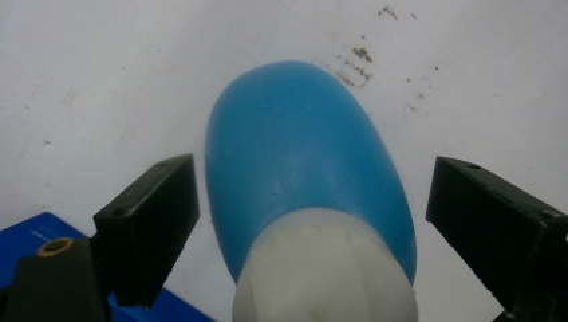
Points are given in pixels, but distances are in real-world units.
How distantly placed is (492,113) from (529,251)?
7.77 inches

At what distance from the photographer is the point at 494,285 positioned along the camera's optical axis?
0.240 feet

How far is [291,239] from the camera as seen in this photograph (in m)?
0.045

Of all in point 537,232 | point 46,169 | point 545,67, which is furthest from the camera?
point 46,169

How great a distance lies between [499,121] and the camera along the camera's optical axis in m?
0.222

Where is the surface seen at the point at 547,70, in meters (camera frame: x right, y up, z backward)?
(0.194, 0.067, -0.213)

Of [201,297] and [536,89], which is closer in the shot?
[536,89]

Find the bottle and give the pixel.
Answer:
(302, 154)

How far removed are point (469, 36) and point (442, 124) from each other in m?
0.064

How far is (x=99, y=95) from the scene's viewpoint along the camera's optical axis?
23.3cm

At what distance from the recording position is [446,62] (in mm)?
214

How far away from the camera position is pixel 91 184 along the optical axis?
251mm

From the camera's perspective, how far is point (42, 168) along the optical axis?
250 mm

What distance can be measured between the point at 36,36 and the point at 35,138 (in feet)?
0.269

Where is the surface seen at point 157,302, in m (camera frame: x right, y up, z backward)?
(-0.111, -0.124, -0.253)

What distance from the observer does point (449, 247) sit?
24.7 centimetres

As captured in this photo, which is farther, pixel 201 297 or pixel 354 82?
pixel 201 297
